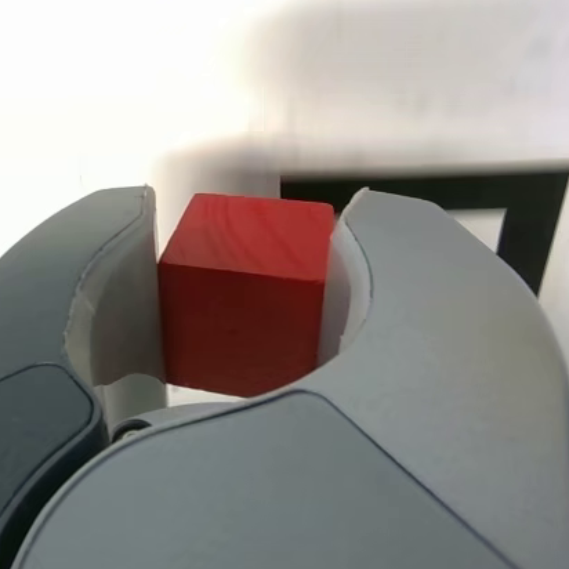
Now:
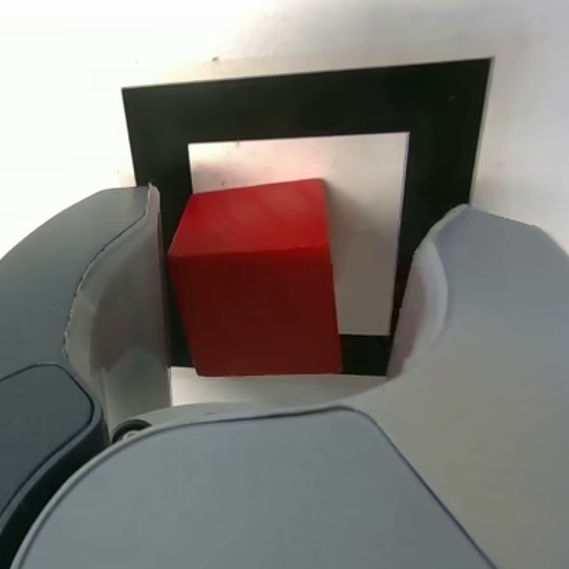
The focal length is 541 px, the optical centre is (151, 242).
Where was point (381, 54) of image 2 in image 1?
[491, 161]
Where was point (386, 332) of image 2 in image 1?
hidden
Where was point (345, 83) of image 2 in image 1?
[461, 180]
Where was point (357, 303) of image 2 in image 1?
hidden
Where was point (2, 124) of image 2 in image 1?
[175, 201]
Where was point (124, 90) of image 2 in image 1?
[284, 179]
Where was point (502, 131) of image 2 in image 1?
out of view
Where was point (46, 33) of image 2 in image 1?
[225, 137]
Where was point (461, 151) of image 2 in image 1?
[546, 230]
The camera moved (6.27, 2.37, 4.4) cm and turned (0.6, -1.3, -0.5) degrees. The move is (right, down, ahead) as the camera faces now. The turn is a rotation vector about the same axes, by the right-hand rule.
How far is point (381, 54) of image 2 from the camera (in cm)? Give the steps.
Same point in image 1: (491, 161)
Lens distortion: small
Corrected for the turn = (491, 161) rotated by (-0.6, 1.3, 0.5) degrees = (509, 169)
Shift in x = 509 - 381 = 128 px
Pixels from centre = 509 - 151 = 358 px
Depth = (focal length * move right - pixels from centre * move ahead) / shift = (541 * 6.27 - 358 * 4.4) / 128 = (3392.07 - 1575.2) / 128 = 1816.87 / 128 = 14.2 cm
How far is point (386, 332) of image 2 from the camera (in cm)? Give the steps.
Same point in image 1: hidden, so can't triangulate
Depth ~ 17.9 cm
